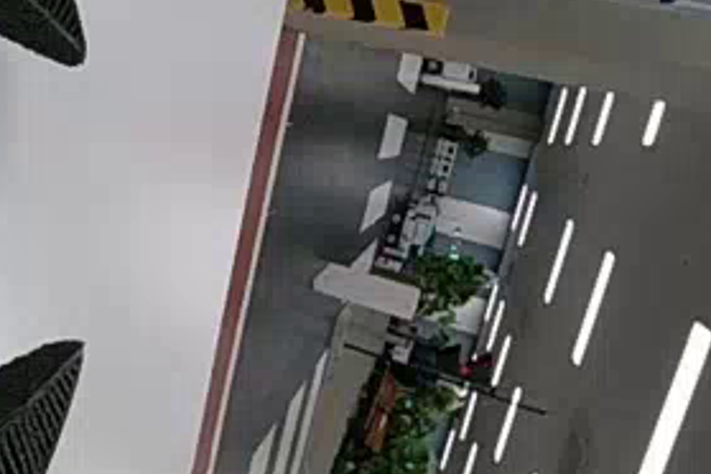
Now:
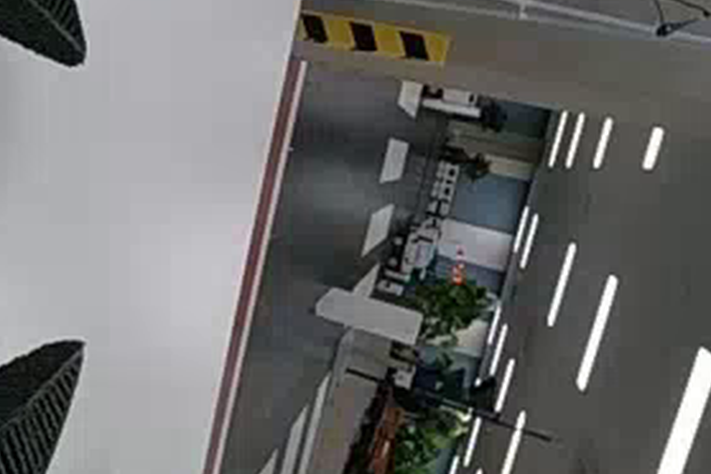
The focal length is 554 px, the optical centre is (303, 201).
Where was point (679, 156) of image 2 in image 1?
[679, 132]
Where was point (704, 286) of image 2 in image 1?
[701, 261]
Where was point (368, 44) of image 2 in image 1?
[367, 14]
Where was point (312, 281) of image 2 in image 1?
[311, 256]
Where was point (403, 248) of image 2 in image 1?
[402, 225]
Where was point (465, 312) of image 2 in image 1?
[462, 288]
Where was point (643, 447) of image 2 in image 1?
[636, 419]
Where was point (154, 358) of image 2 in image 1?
[147, 305]
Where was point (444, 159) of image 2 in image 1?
[443, 136]
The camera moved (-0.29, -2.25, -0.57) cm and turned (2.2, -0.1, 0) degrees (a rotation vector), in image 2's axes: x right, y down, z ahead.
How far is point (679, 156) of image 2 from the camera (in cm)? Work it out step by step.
In image 1: (679, 132)
Lens distortion: small
With the camera's turn undone = (679, 132) rotated by (-2.2, 0.1, 0) degrees = (679, 153)
Disparity in y = 153 - 156 = -3 px, too small to triangulate
Estimated depth ≈ 483.9 cm
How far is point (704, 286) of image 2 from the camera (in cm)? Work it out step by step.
In image 1: (701, 261)
Lens distortion: small
With the camera's turn undone = (701, 261) rotated by (-2.2, 0.1, 0) degrees = (704, 283)
Disparity in y = 283 - 286 = -3 px, too small to triangulate
Estimated depth ≈ 375.2 cm
